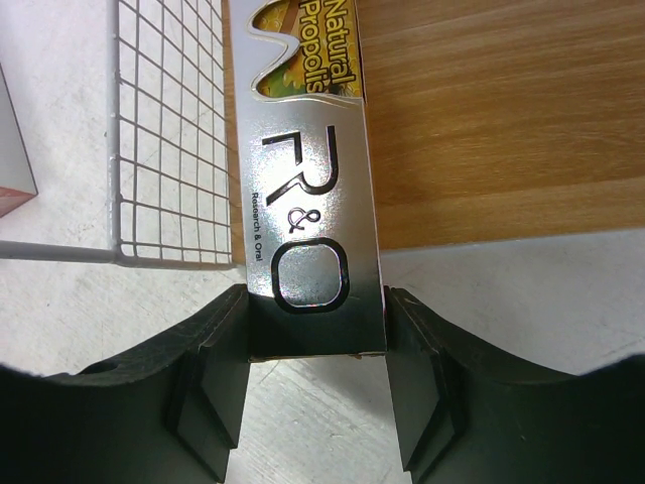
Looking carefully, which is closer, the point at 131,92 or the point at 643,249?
the point at 643,249

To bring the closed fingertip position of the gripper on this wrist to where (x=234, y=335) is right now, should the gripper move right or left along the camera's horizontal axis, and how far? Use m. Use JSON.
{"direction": "left", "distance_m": 0.022}

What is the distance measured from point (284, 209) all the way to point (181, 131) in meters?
0.111

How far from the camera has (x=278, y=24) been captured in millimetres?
140

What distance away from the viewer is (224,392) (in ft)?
0.352

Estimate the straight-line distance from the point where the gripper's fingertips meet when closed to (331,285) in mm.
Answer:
26

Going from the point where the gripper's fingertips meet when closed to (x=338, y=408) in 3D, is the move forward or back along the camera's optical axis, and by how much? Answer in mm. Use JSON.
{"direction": "forward", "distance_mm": 27}

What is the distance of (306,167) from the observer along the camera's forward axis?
13.0 cm

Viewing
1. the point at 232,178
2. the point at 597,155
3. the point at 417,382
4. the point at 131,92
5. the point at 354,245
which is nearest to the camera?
the point at 417,382

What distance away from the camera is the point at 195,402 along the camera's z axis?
84 mm

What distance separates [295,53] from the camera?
13.7 centimetres

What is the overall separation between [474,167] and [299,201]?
7.4 cm

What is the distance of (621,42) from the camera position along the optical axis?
147mm

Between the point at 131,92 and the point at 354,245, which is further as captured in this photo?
the point at 131,92

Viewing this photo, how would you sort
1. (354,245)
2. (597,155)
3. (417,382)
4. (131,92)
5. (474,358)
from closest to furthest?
1. (474,358)
2. (417,382)
3. (354,245)
4. (597,155)
5. (131,92)

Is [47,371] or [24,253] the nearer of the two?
[24,253]

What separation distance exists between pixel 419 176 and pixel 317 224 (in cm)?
5.7

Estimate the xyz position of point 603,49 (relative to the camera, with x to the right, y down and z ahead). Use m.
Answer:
(0.107, -0.072, 0.148)

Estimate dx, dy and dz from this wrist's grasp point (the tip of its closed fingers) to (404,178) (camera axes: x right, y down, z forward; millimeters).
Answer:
(37, -44, 13)

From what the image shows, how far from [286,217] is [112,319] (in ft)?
0.461

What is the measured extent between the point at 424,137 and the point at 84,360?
21.1 centimetres

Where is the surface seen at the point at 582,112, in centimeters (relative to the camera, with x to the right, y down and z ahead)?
(9.9, -4.8, 14.8)

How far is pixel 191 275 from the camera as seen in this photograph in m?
0.202

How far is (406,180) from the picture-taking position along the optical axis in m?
0.162

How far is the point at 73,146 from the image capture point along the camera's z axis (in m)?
0.230

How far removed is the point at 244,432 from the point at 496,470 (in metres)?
0.151

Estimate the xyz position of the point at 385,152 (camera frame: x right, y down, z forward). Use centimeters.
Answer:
(2.7, -3.7, 16.5)
